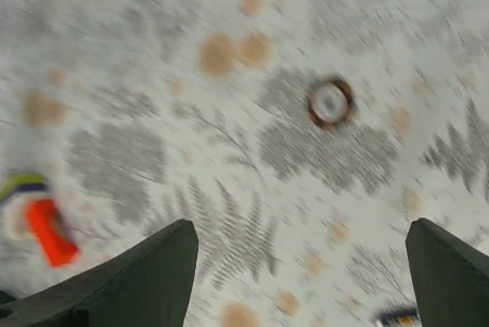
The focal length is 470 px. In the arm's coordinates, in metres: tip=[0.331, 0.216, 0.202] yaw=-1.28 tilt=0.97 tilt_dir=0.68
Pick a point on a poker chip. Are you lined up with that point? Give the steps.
Poker chip: at (329, 95)
Spot straight below the gripper: (445, 194)
Gap right in the image ≈ -0.086 m
Gap up in the image ≈ 0.074 m
Image right, in the arm's axes = (cos(yaw), sin(yaw)) = (cos(-1.28), sin(-1.28)) = (0.287, -0.958)
Image up, in the arm's axes = (-sin(yaw), cos(yaw)) = (0.958, 0.287)
Move = gap right × image right + gap up × image up = -0.086 × (0.287, -0.958) + 0.074 × (0.958, 0.287) = (0.046, 0.104) m
Goal = tip + move = (0.331, 0.216) + (0.046, 0.104) = (0.377, 0.320) m
Distance to move = √(0.046² + 0.104²) = 0.114 m
Lined up (within 0.02 m)? 0.114 ≥ 0.02, so no
